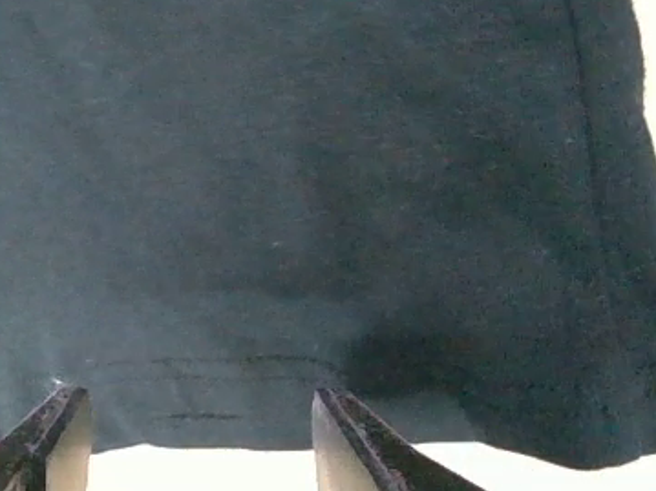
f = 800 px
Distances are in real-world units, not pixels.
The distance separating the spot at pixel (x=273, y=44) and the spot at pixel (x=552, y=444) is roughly 0.089 m.
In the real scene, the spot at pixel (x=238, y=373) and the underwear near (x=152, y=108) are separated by 0.058 m, point to point.
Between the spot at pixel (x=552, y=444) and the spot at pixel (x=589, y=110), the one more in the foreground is the spot at pixel (x=589, y=110).
